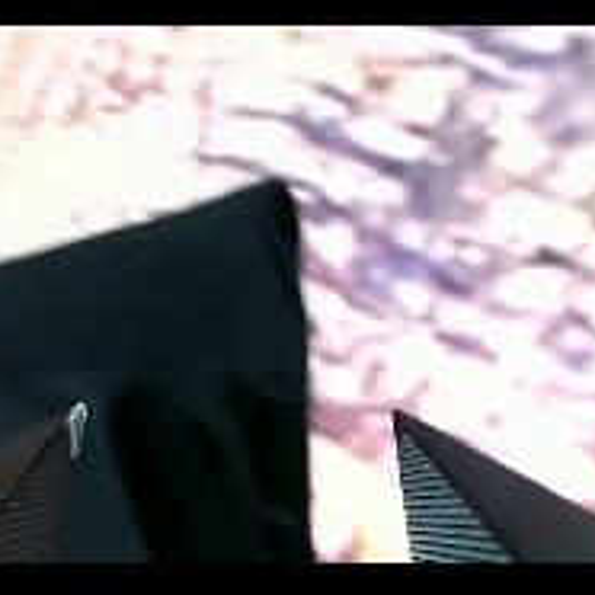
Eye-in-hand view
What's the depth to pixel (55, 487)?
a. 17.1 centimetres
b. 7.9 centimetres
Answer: a
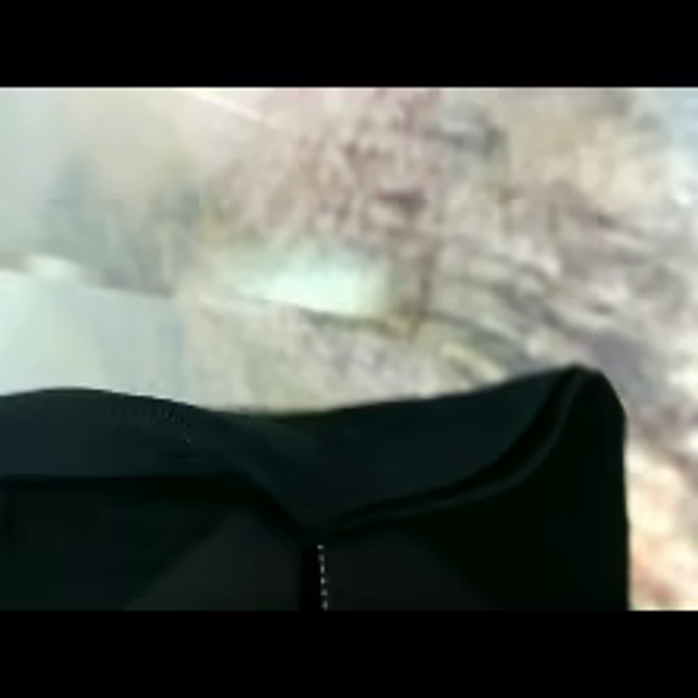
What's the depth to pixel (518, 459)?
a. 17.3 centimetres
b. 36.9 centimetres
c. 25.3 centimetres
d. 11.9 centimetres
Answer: c
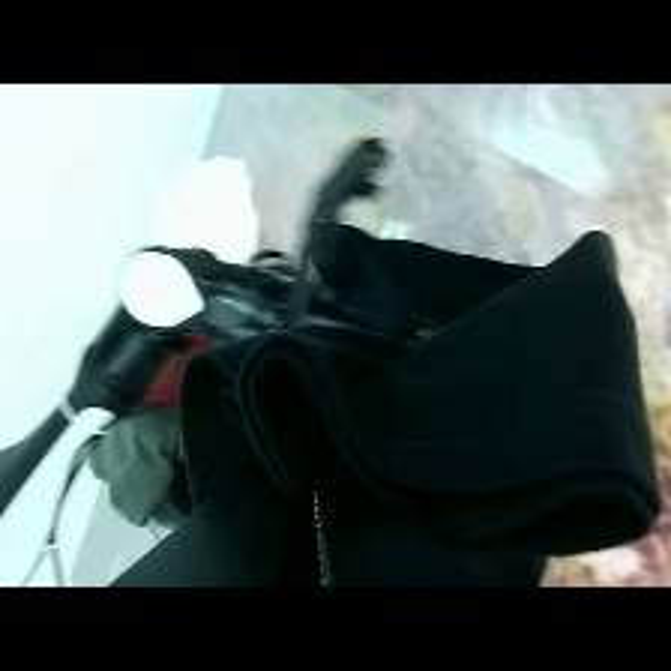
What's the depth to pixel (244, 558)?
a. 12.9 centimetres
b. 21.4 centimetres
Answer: a
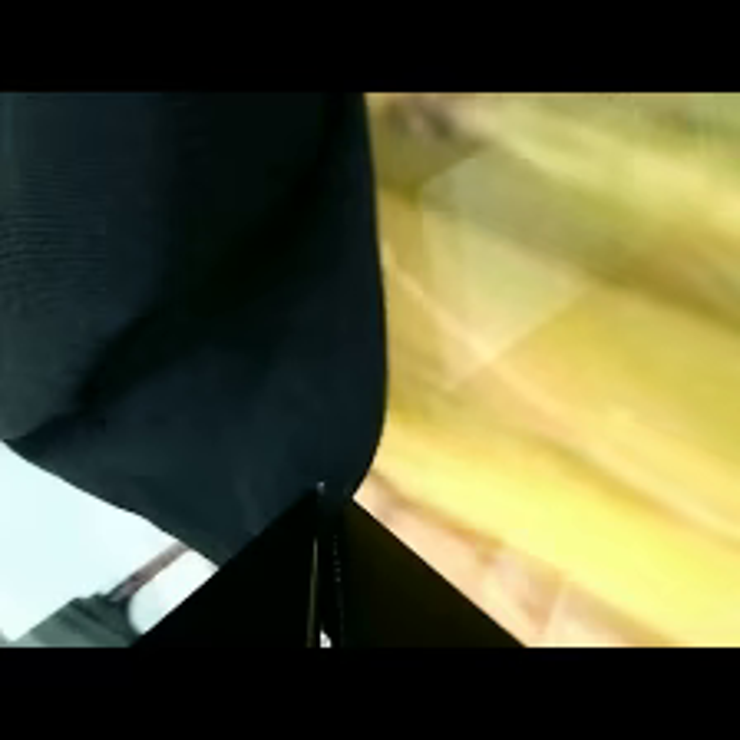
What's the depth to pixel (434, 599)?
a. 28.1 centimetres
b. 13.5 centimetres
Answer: b
